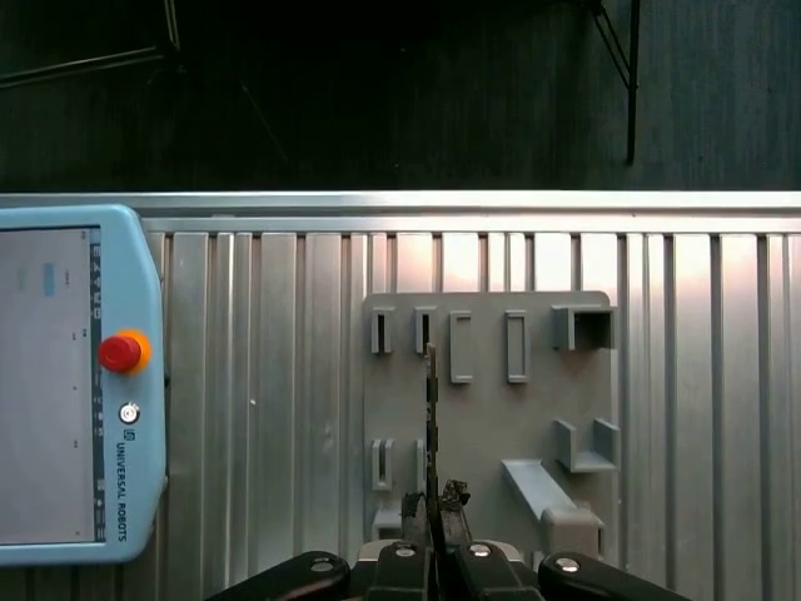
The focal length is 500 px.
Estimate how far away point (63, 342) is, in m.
0.407
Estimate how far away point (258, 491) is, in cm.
42.8
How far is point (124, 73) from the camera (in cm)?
130.1
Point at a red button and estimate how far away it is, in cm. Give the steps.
Pixel: (120, 351)
Edges: (120, 336), (120, 371)
Span in pixels = 371 - 336 = 35 px
True span ~ 2.7 cm
Distance from the camera = focal length * true span / span in pixels = 500 * 2.7 / 35 = 38.6 cm
